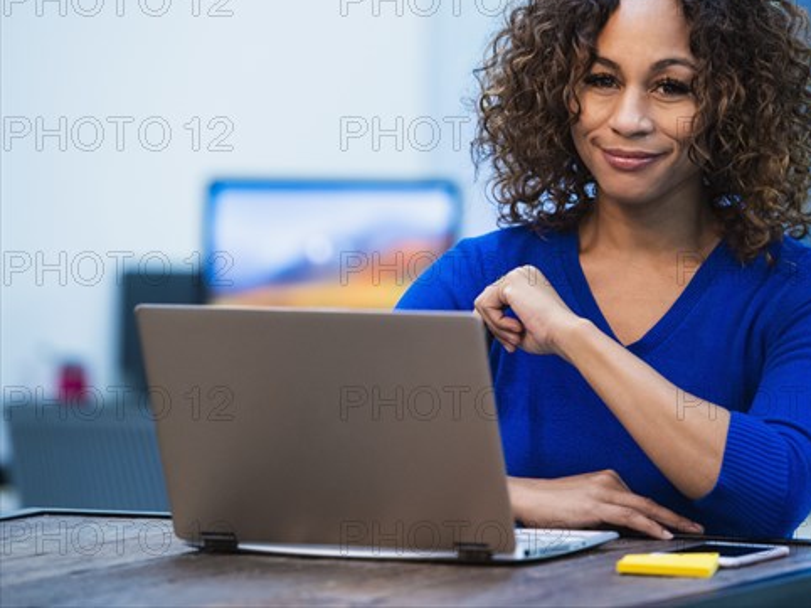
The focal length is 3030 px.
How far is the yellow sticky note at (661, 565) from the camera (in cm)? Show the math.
Edges: (615, 565), (719, 565)
True span ≈ 9.0 cm
Span in pixels = 719 - 615 = 104 px
Distance from the camera = focal length · true span / span in pixels = 3030 · 9.0 / 104 = 262.2 cm
